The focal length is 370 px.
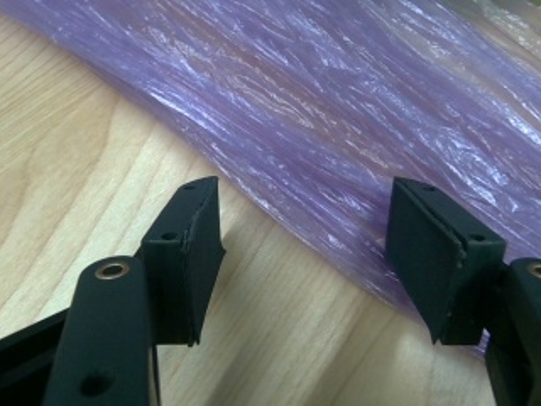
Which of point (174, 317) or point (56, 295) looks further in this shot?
point (56, 295)

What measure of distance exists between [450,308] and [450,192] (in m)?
0.042

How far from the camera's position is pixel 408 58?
0.411 ft

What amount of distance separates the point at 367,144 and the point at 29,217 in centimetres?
10.6

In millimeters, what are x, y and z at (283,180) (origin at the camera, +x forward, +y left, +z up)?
(104, -4, 6)

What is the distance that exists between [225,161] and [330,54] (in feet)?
0.182

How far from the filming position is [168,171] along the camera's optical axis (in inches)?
4.79

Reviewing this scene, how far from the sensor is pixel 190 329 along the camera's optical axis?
72mm

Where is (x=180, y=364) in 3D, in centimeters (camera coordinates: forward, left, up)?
(9.5, 2.3, -4.2)

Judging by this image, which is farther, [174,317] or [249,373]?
[249,373]

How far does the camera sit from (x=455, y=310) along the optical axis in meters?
0.071

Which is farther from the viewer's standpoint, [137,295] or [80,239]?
[80,239]

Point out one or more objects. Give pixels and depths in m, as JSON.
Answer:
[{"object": "purple bag", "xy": [357, 110], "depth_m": 0.115}]

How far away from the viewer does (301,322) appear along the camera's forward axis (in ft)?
0.327

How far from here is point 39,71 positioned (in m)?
0.143

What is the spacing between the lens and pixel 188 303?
0.071m

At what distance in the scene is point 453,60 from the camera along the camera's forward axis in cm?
12.4

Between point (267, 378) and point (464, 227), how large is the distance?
6.0cm
